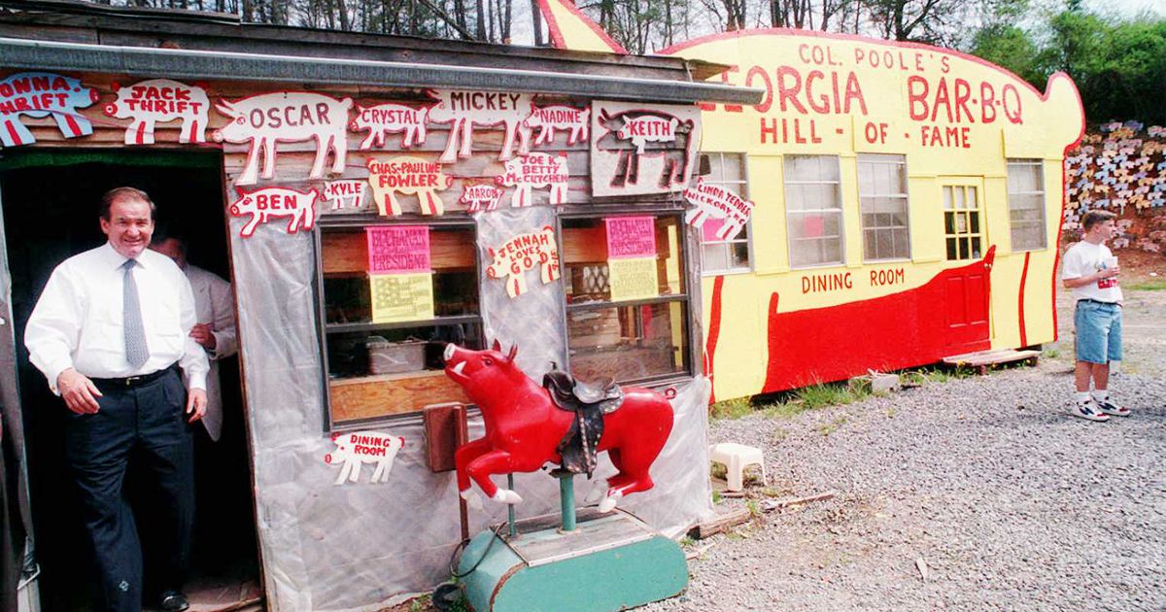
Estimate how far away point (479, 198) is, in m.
4.457
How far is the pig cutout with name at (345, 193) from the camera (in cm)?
413.7
